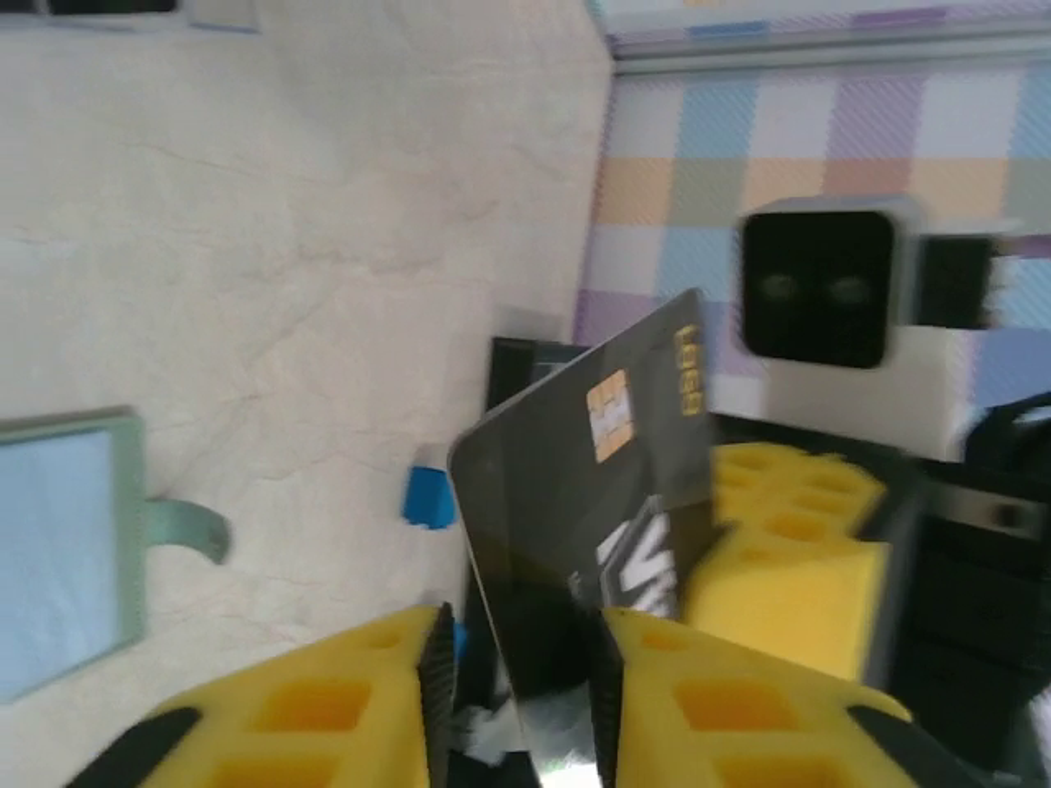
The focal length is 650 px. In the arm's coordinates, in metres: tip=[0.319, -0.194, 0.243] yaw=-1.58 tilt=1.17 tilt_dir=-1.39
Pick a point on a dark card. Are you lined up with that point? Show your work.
Dark card: at (592, 494)
Spot straight below the gripper: (521, 640)
Error right in the picture ≈ 0.013 m
Error up in the picture ≈ 0.018 m
Picture right, in the arm's axes = (cos(yaw), sin(yaw)) = (cos(-1.58), sin(-1.58)) = (-0.009, -1.000)
Picture up, in the arm's axes = (-sin(yaw), cos(yaw)) = (1.000, -0.009)
Move = error right · picture right + error up · picture up = 0.013 · (-0.009, -1.000) + 0.018 · (1.000, -0.009) = (0.018, -0.013) m
New position = tip + move = (0.319, -0.194) + (0.018, -0.013) = (0.337, -0.207) m
Length of the move = √(0.018² + (-0.013)²) = 0.022 m
Lined up (within 0.02 m)? 0.022 ≥ 0.02, so no
